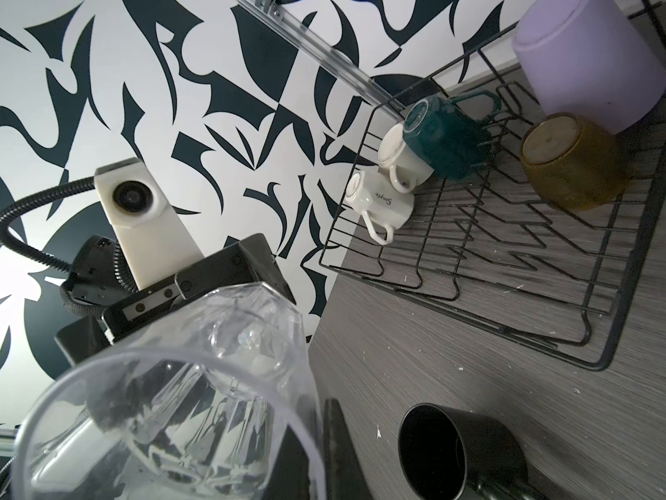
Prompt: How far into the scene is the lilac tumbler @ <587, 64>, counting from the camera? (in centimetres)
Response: 25.1 cm.

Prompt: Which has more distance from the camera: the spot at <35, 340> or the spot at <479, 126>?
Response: The spot at <35, 340>.

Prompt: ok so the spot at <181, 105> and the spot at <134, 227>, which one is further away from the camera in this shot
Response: The spot at <181, 105>.

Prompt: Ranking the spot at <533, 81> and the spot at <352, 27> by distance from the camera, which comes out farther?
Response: The spot at <352, 27>.

